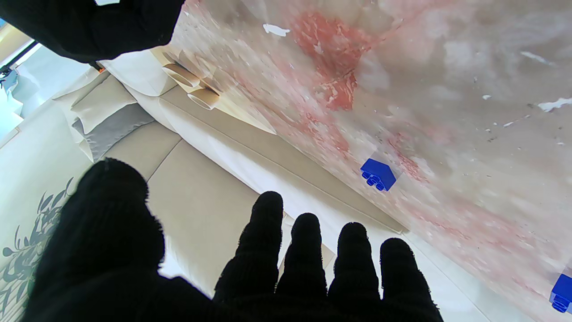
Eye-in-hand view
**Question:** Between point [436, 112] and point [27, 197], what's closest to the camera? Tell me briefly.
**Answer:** point [436, 112]

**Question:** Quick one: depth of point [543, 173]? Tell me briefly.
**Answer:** I'd estimate 14.3cm.

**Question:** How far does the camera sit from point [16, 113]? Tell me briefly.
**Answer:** Looks like 180.5cm.

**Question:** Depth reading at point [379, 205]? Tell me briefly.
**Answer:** That's 43.2cm.

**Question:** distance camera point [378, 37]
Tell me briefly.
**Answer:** It's about 15.1cm away.

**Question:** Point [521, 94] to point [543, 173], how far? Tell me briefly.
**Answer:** Roughly 6.1cm in a straight line.

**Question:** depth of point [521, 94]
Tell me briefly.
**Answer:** Its depth is about 11.7cm.

